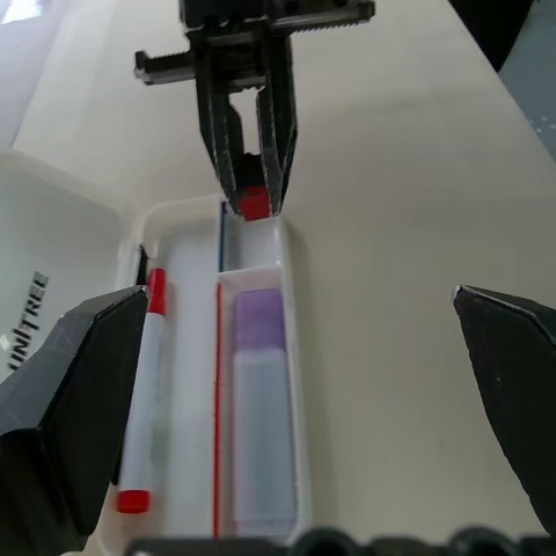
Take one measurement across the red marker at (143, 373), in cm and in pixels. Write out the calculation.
Physical size ≈ 12.3 cm
Edge pixels: (133, 512), (151, 272)
Size in pixels = √((151 − 133)² + (512 − 272)²) = 241 px
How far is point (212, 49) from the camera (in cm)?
19.7
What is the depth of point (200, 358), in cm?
23.5
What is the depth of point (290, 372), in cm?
22.1
